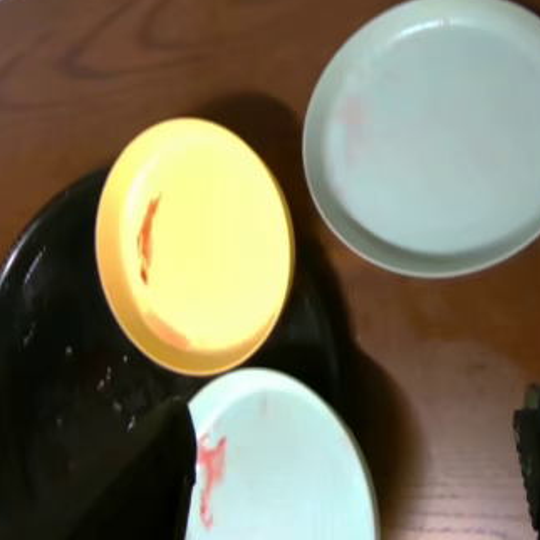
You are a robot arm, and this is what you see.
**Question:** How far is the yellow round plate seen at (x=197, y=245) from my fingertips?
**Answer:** about 34.5 cm

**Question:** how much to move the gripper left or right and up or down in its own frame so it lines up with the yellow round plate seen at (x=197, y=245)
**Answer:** left: 11.4 cm, down: 11.0 cm

